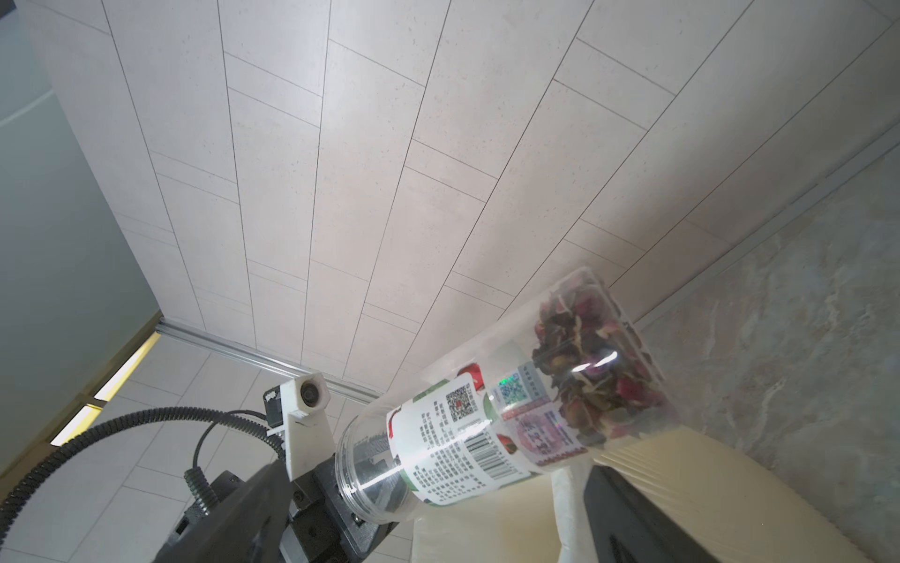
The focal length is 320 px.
Q: How far to the left or right of where the gripper is pointing is the jar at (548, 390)?
A: Looks like 1.6 inches right.
Q: Tell me whether the jaws would still fall short of the jar once pushed 0.6 inches along their axis. Return a boolean.
A: True
